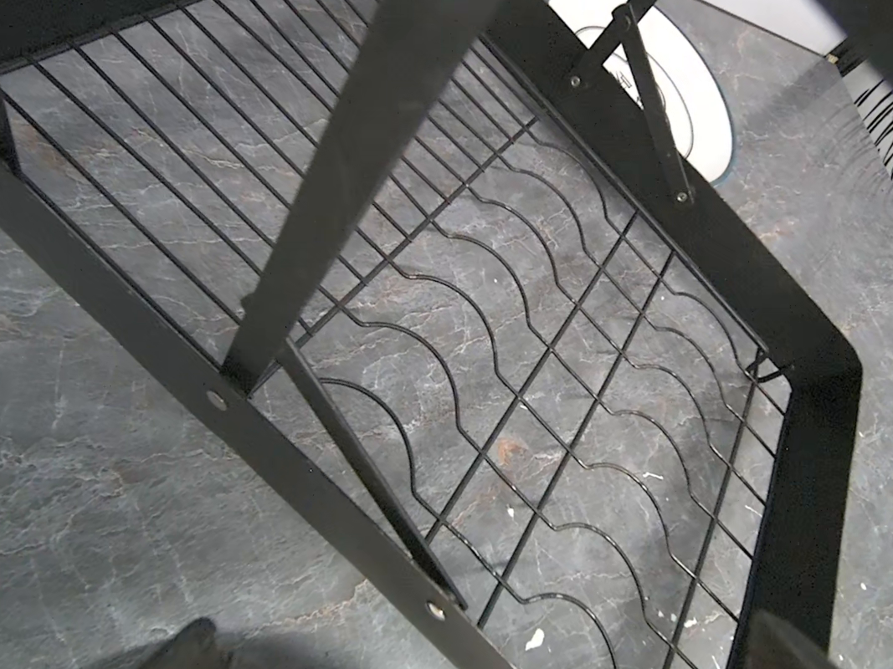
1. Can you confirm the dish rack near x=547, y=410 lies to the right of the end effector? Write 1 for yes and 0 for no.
1
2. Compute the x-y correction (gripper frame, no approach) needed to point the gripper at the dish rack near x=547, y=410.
31 mm to the right and 89 mm down.
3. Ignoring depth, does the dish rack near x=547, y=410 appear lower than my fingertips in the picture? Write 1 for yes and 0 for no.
0.
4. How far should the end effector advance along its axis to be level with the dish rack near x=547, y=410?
186 mm.
